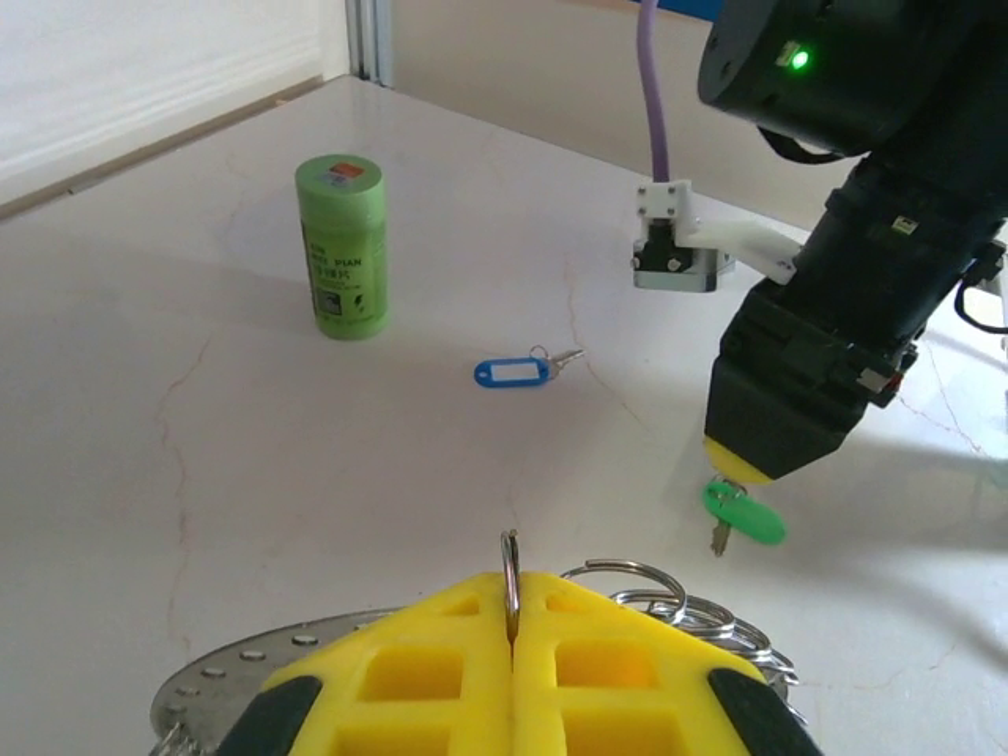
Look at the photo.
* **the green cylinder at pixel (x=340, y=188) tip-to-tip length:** 11.4 centimetres.
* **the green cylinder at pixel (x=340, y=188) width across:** 4.7 centimetres.
